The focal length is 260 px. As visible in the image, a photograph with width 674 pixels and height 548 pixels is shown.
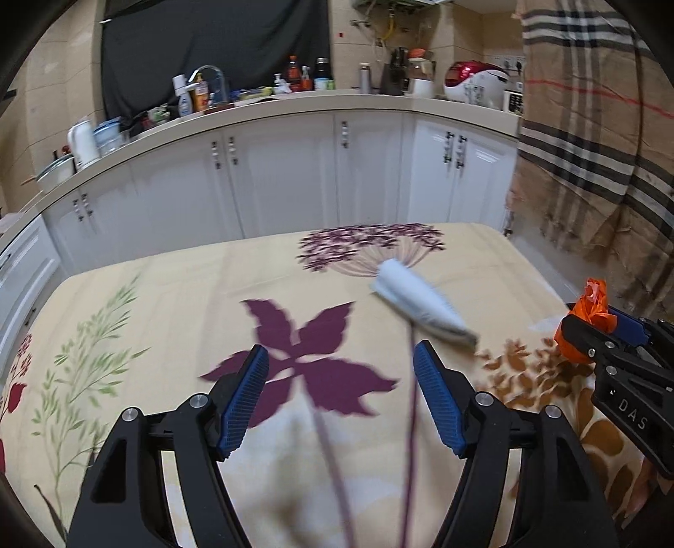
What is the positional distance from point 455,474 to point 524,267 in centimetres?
23.7

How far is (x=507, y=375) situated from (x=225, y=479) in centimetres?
20.4

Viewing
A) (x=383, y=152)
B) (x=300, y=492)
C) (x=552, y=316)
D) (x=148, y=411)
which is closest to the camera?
(x=300, y=492)

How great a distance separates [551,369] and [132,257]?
4.746 ft

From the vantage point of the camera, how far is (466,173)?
0.73 metres

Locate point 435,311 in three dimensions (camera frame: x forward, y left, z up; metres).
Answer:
(0.172, -0.066, -0.020)

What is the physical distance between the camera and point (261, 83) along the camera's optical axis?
1106 mm

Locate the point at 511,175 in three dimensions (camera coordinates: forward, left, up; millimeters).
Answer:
(546, -464, 291)

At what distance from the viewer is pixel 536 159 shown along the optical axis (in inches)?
15.93

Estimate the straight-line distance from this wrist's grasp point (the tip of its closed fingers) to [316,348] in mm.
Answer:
60

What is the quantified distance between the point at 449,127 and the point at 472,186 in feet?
0.78

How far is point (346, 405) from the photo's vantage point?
15.0 cm

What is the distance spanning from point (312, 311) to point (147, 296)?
19.8 centimetres

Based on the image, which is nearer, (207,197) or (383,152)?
(207,197)

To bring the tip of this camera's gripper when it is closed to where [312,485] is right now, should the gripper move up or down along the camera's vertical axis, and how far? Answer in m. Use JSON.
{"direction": "down", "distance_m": 0.078}

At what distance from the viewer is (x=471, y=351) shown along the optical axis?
0.571ft

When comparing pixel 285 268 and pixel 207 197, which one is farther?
pixel 207 197

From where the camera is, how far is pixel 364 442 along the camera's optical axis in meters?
0.13

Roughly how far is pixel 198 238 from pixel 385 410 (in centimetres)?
113.8

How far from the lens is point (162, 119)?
1010 mm

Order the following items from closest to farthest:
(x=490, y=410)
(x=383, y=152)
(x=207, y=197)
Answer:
(x=490, y=410) < (x=207, y=197) < (x=383, y=152)

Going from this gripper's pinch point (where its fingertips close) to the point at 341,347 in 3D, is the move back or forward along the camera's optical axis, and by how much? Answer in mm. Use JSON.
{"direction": "forward", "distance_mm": 56}

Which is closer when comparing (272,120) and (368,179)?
(272,120)

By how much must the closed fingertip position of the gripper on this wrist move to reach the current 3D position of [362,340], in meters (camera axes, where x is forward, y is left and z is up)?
(0.060, -0.016, -0.008)

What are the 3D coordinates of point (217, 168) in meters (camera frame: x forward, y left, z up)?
(0.867, 0.485, 0.451)

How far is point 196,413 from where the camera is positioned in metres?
0.06

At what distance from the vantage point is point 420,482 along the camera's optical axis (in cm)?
10.9
